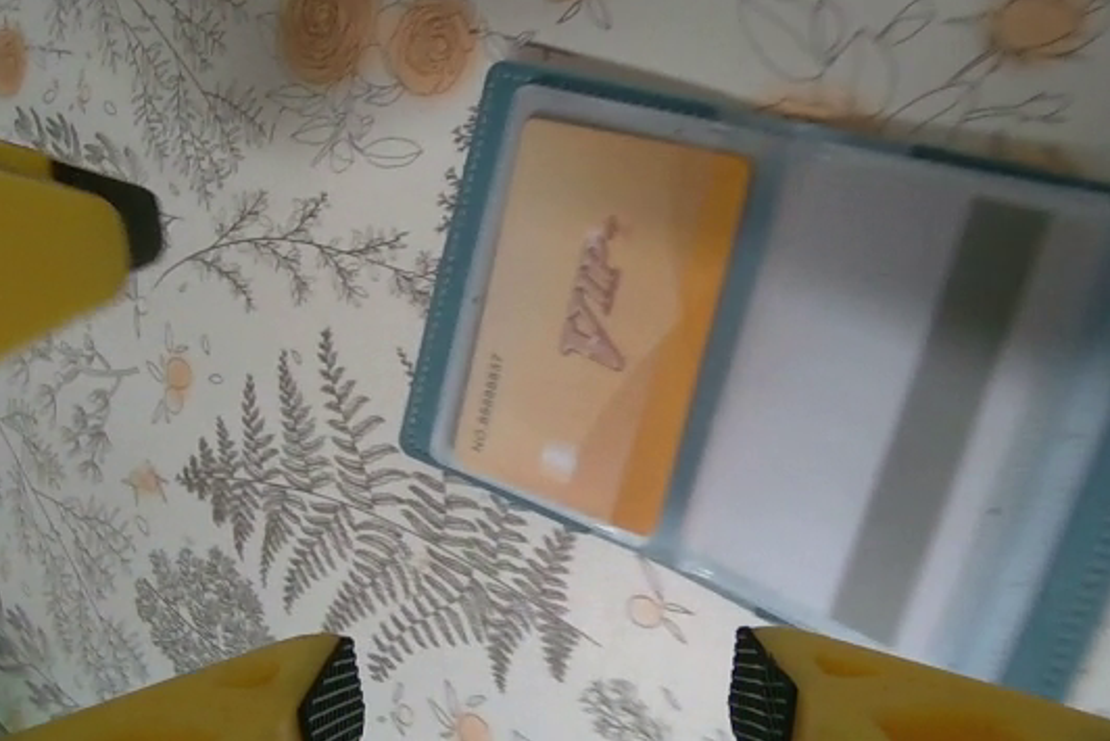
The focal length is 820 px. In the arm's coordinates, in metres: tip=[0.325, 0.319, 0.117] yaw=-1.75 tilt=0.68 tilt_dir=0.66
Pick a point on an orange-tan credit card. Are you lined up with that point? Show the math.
Orange-tan credit card: at (620, 222)
Going straight down, the gripper lands at: (761, 520)
Gap right in the picture ≈ -0.029 m
Gap up in the picture ≈ 0.065 m
Picture right, in the arm's axes = (cos(yaw), sin(yaw)) = (cos(-1.75), sin(-1.75)) = (-0.178, -0.984)
Picture up, in the arm's axes = (-sin(yaw), cos(yaw)) = (0.984, -0.178)
Move = gap right × picture right + gap up × picture up = -0.029 × (-0.178, -0.984) + 0.065 × (0.984, -0.178) = (0.069, 0.017) m
Goal = tip + move = (0.325, 0.319) + (0.069, 0.017) = (0.394, 0.336) m
Length of the move = √(0.069² + 0.017²) = 0.071 m
Lined up (within 0.02 m)? 0.071 ≥ 0.02, so no
